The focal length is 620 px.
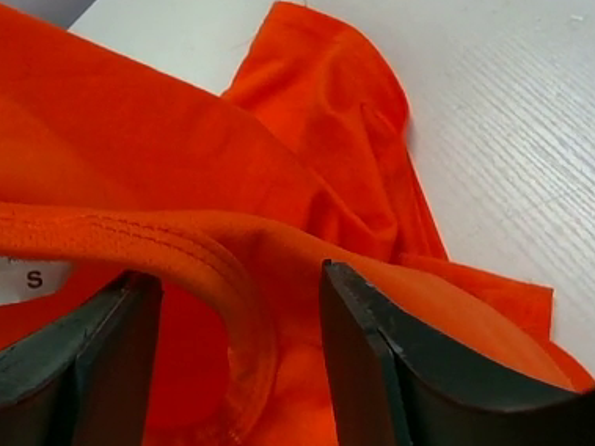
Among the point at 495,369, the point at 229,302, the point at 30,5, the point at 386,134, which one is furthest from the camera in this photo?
the point at 30,5

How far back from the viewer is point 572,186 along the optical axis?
356 mm

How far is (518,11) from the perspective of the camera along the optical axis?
15.56 inches

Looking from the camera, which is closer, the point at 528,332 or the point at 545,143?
the point at 528,332

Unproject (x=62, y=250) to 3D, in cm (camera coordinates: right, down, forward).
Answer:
(-4.7, 0.5, 11.9)

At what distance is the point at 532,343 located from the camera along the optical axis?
315mm

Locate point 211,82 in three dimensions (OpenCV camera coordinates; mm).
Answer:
(-68, -111, 480)

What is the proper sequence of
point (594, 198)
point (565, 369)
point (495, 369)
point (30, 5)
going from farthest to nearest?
point (30, 5) → point (594, 198) → point (565, 369) → point (495, 369)

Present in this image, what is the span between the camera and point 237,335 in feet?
0.504

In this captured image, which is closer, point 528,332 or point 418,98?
point 528,332

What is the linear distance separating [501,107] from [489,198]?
0.190 ft

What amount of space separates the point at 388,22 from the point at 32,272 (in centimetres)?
35.4

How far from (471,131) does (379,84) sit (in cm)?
6.6

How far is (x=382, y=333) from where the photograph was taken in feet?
0.323

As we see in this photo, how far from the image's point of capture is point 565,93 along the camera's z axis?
370 millimetres

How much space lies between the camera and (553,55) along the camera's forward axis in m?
0.379

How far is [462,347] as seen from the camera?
0.094m

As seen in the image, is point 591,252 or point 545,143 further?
point 545,143

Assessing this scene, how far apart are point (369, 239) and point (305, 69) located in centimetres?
14.4

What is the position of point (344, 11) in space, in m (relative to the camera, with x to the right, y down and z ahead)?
(0.034, -0.154, 0.447)

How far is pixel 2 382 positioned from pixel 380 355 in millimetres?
51

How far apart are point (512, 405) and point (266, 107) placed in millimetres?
383

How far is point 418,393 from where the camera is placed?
0.074 meters
